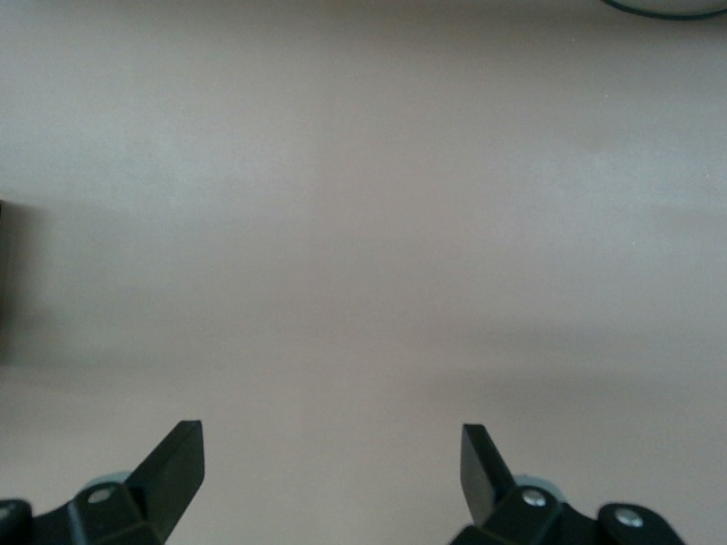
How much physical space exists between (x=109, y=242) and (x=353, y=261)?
31.7 centimetres

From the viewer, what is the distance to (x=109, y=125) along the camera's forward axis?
55.1 cm

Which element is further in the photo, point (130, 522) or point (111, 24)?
point (111, 24)

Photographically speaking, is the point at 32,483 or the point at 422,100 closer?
the point at 422,100

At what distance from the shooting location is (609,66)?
0.549m

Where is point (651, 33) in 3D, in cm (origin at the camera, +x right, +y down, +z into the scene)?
(35.7, -30.2, 54.6)

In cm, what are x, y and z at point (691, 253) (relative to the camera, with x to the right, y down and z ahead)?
(42.7, -2.7, 57.2)

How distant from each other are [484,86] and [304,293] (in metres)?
0.348

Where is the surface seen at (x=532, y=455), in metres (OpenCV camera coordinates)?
(0.224, 0.246, 0.591)

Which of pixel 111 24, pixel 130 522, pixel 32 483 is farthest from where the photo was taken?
pixel 32 483

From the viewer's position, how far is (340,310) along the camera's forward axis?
575mm

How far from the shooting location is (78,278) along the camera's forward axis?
570 millimetres

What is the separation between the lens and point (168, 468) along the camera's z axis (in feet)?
0.402

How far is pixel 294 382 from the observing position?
1.910 ft

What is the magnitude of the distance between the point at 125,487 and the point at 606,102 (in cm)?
63.5

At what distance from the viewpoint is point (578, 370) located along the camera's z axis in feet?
1.911

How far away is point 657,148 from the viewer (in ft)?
1.834

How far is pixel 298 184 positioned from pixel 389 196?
0.117m

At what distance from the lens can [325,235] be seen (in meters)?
0.566

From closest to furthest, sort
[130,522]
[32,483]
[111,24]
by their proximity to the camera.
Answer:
1. [130,522]
2. [111,24]
3. [32,483]

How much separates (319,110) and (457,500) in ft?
1.791

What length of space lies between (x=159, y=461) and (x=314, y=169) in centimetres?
47.4

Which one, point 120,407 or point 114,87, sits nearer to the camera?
point 114,87
